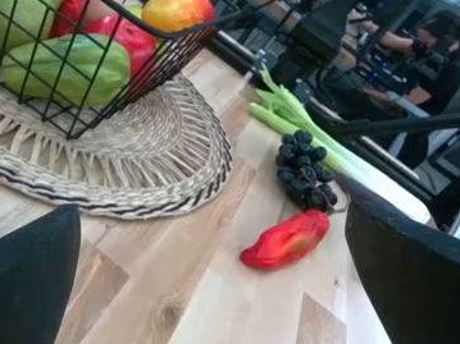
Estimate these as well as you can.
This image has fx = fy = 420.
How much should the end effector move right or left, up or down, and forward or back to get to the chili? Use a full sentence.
The three-part move needed to put the fingertips on the chili is 8.7 cm right, 14.3 cm down and 21.7 cm forward.

